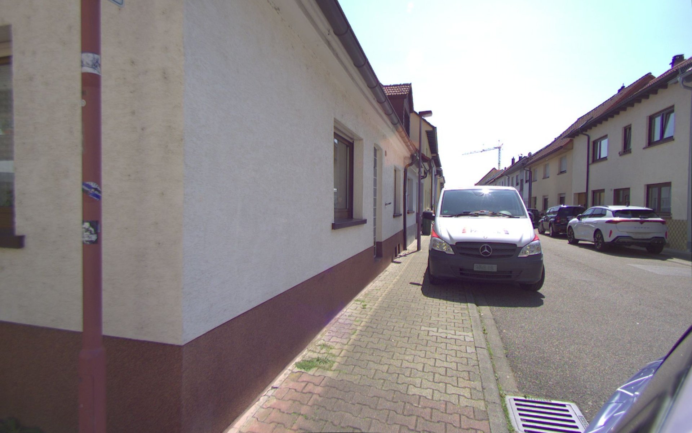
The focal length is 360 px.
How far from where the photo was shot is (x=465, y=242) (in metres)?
6.00

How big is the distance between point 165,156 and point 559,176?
32.0 m

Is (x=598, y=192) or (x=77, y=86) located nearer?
(x=77, y=86)

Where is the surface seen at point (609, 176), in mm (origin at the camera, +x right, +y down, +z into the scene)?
(14487, -1877, 19332)

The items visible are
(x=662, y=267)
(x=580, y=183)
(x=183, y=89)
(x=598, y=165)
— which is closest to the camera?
(x=183, y=89)

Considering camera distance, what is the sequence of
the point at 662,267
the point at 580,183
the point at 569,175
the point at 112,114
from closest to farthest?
the point at 112,114
the point at 662,267
the point at 580,183
the point at 569,175

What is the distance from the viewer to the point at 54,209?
87.9 inches

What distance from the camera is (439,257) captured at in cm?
609

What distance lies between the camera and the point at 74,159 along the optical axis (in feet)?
7.18

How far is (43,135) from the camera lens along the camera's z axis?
7.33 feet

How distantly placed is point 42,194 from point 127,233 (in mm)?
687

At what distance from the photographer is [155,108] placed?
6.66 ft

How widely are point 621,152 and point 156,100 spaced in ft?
72.5

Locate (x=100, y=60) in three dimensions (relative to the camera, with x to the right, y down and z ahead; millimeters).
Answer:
(-1128, -681, 1673)

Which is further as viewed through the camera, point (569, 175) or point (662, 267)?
point (569, 175)

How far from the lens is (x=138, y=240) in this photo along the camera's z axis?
2.07 meters

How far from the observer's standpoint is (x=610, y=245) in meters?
12.3

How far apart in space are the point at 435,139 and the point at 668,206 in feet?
45.5

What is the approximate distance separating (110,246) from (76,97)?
90 centimetres

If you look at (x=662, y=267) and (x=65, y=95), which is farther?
(x=662, y=267)

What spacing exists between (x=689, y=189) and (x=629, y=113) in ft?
19.4

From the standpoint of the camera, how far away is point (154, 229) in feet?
6.68

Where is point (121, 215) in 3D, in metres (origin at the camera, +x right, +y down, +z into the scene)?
(-1.29, 0.02, 2.10)
